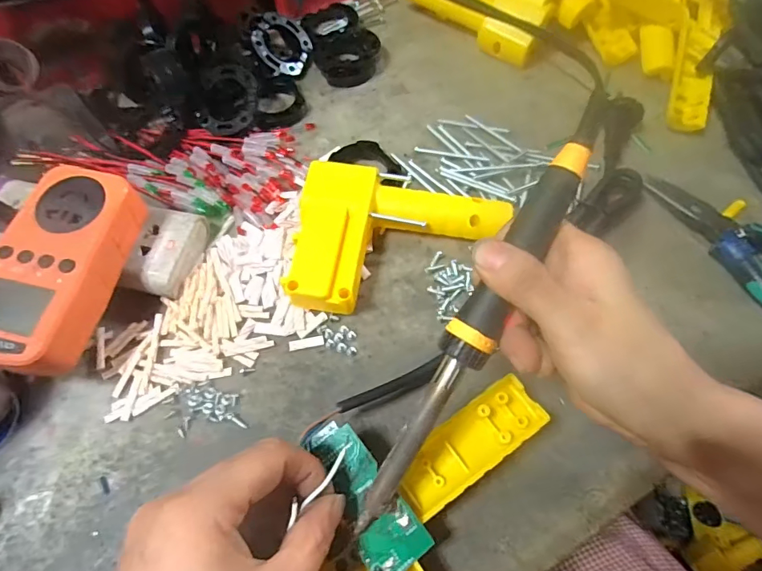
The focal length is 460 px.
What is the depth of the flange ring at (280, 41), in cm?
42.4
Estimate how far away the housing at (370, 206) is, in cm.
32.1
